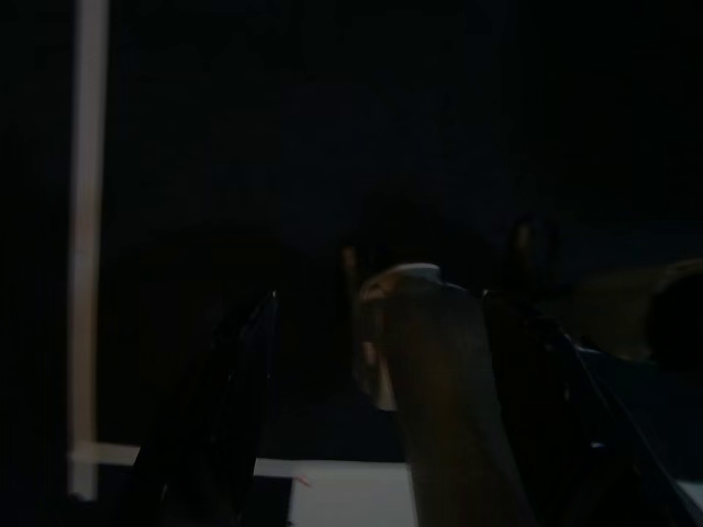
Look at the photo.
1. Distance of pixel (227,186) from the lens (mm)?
635 mm
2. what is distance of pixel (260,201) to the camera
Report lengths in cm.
64 cm
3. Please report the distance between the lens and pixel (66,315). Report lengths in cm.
65 cm
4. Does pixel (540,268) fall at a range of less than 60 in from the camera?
yep
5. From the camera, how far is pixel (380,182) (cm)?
65 cm
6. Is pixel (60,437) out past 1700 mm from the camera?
nope
